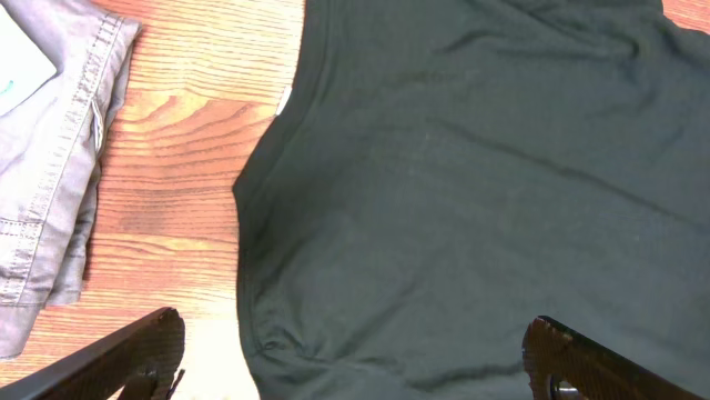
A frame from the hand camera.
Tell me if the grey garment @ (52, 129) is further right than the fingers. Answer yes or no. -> No
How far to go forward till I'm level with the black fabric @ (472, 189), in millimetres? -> 253 mm
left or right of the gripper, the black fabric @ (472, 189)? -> Right
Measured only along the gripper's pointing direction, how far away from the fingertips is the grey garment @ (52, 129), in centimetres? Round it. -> 17 cm
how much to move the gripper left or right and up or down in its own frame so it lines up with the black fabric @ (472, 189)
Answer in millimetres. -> Right 114 mm / down 74 mm
